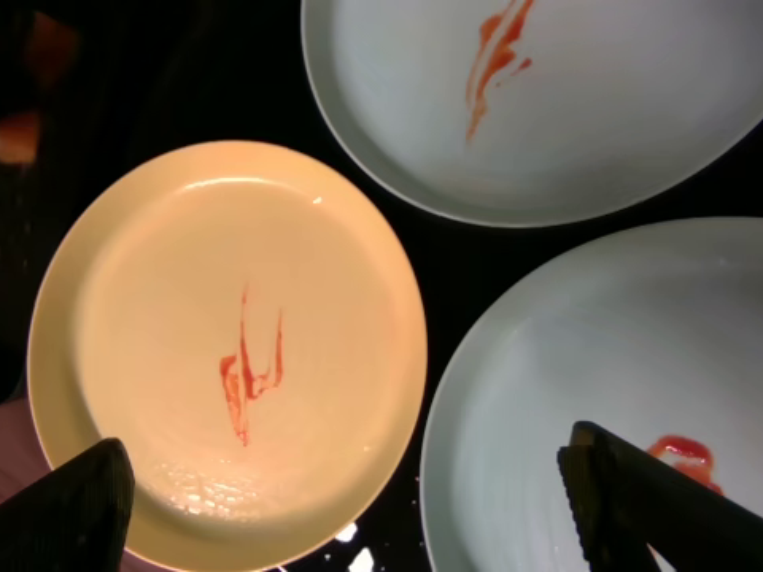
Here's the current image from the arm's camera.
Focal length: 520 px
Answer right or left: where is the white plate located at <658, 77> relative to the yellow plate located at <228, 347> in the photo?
right
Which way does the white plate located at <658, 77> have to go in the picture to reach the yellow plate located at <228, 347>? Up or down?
down
